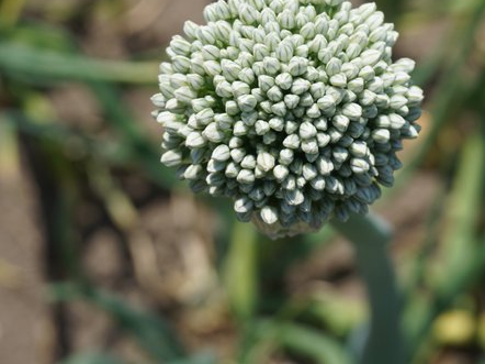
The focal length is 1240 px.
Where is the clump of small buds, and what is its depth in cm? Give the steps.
Pixel: (288, 105)
Edges: (160, 89), (417, 118)
Size in pixels = √((417 - 160)² + (118 - 89)²) = 259 px
True size ≈ 6.0 cm
Distance from the camera = focal length · true size / size in pixels = 1240 · 6.0 / 259 = 28.7 cm
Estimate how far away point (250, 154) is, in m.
0.28
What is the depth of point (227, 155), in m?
0.28
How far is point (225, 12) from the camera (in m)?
0.29
